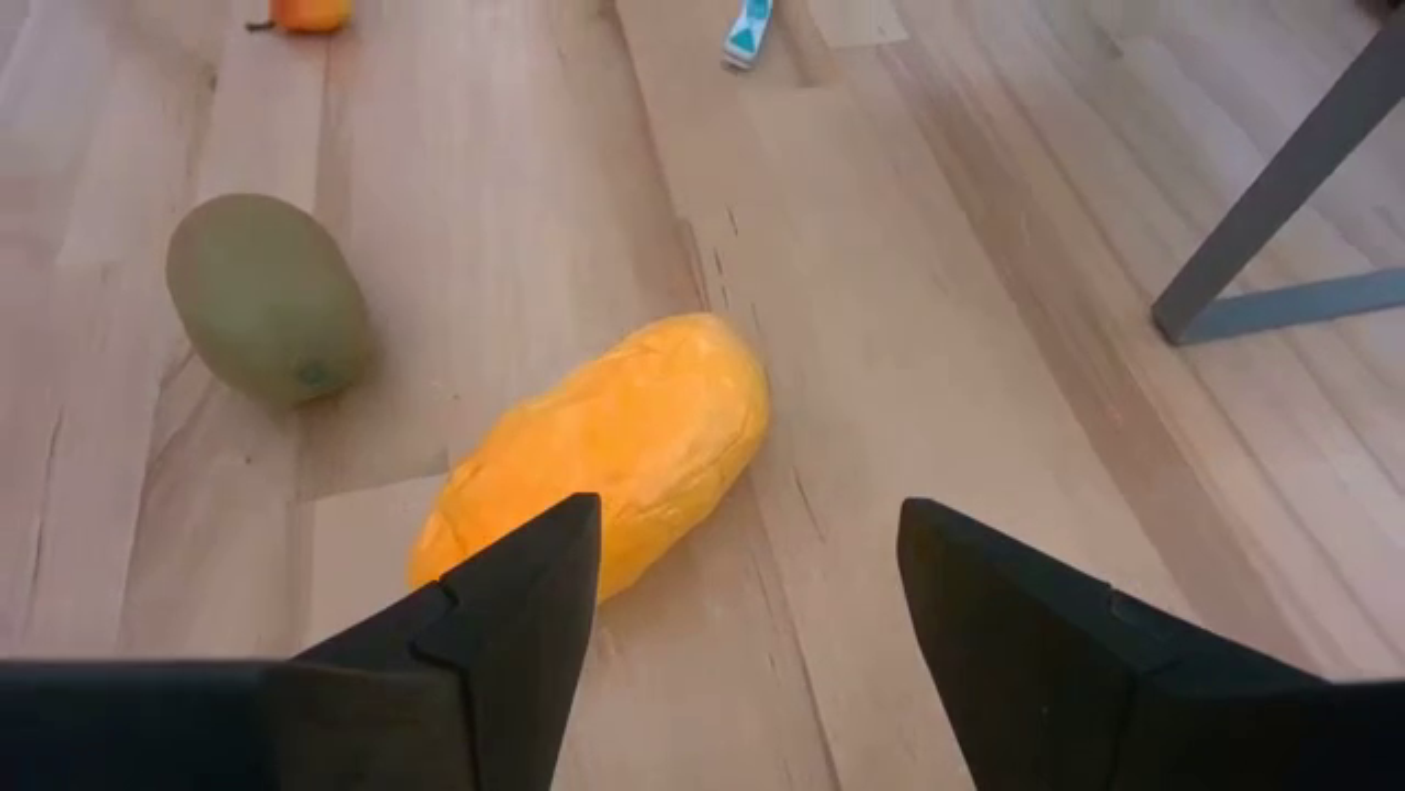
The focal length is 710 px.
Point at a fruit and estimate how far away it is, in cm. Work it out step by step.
Location: (593, 449)
Endpoints: (523, 402), (659, 557)
Size in pixels = √((659 − 523)² + (557 − 402)²) = 206 px
Actual size ≈ 5.3 cm
Depth = focal length × actual size ÷ size in pixels = 710 × 5.3 ÷ 206 = 18.3 cm
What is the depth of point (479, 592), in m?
0.07
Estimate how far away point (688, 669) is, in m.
0.19
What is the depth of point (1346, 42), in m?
0.34
